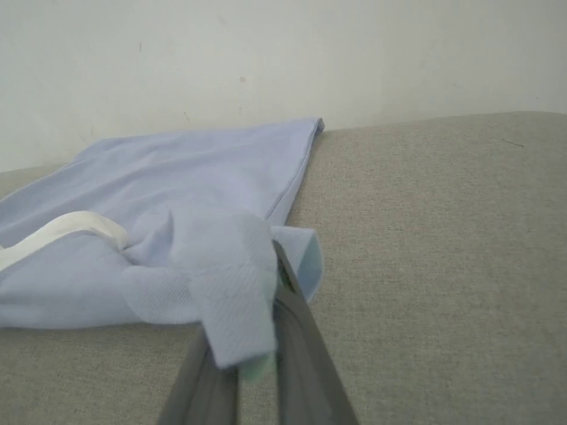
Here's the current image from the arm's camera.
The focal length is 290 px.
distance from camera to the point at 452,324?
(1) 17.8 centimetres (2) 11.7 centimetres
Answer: 1
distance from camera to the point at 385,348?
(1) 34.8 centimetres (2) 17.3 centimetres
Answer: 2
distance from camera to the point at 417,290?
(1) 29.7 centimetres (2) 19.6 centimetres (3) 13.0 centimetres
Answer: 2
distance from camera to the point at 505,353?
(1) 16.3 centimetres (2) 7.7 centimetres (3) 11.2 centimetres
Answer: 1
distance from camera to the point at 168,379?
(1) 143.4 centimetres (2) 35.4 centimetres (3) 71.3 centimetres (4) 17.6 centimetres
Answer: 4
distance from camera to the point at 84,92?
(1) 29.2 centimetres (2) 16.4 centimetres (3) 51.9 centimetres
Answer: 3
